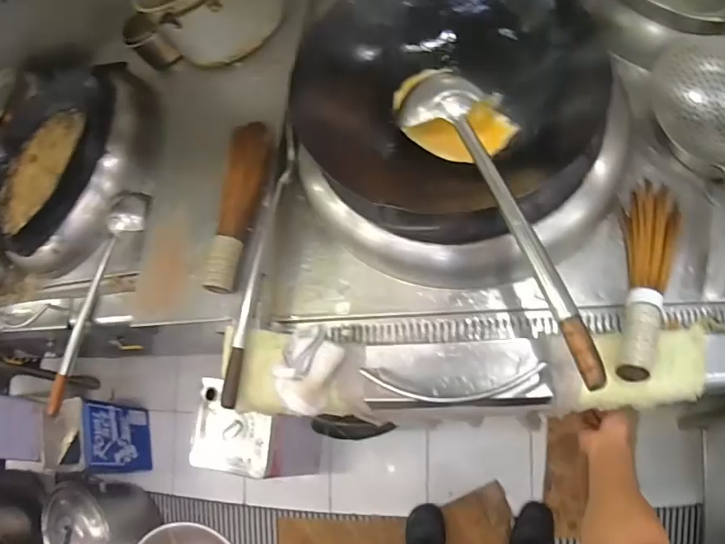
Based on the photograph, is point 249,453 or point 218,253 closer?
point 218,253

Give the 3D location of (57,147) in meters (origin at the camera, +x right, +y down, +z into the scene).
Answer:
(-0.740, -0.315, 1.039)

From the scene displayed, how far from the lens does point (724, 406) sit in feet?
3.00

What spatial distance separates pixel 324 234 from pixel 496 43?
16.47 inches

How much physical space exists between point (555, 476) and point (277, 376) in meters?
1.01

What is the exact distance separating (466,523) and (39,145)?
1580 millimetres

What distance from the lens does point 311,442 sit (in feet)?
4.69

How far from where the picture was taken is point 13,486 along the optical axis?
174.7 centimetres

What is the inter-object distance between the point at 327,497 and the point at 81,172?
1.20m

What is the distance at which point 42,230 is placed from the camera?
1.02 m

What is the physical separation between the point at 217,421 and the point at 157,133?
743 millimetres

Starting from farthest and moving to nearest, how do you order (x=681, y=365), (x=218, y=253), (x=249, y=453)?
(x=249, y=453) > (x=218, y=253) > (x=681, y=365)

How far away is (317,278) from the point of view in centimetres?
83.9

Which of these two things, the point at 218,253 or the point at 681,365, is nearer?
the point at 681,365

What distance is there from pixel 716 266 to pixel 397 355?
1.712 ft

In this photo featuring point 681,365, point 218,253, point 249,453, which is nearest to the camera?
point 681,365

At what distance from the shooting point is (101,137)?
1027 millimetres

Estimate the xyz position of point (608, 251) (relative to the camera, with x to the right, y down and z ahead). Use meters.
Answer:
(0.373, -0.038, 0.708)

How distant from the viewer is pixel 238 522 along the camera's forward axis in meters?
1.59

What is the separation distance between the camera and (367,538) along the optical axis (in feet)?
4.65

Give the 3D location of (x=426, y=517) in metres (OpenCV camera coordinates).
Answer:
(0.183, 0.732, 1.372)

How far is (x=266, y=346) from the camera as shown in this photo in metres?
0.77
